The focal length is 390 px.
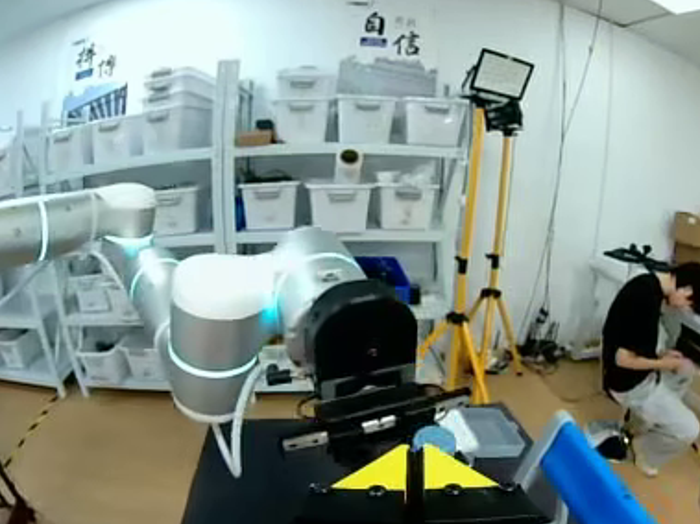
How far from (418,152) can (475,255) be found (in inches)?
36.88

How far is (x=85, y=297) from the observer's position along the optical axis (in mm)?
1971

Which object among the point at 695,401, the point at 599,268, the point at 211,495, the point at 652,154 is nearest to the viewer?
the point at 211,495

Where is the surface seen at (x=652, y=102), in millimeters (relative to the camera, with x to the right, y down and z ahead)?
(2292, -1383, 2213)

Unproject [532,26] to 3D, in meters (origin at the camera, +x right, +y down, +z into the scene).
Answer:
(1.136, -1.655, 2.089)

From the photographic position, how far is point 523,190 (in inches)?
92.98

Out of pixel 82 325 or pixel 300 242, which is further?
pixel 82 325

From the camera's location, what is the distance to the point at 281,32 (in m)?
2.08

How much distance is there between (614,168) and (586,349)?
1401mm

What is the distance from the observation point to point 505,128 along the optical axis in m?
1.86

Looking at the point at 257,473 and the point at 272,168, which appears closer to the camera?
the point at 257,473

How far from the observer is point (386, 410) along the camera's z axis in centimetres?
23.2

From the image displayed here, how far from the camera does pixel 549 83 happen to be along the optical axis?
7.195ft

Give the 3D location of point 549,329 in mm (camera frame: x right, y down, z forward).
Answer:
(1468, 482, 2586)

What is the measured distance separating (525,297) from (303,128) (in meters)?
1.87

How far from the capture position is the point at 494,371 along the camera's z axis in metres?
2.35

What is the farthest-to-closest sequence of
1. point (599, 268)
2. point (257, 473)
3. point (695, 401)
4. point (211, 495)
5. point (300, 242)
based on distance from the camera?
point (599, 268) > point (695, 401) > point (257, 473) > point (211, 495) > point (300, 242)

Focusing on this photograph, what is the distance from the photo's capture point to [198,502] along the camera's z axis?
56.2 centimetres

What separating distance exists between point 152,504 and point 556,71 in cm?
338.3

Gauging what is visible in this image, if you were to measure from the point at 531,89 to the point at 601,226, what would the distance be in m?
1.14

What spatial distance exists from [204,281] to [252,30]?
230.7cm

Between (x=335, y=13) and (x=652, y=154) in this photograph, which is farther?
(x=652, y=154)

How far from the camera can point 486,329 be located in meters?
2.11
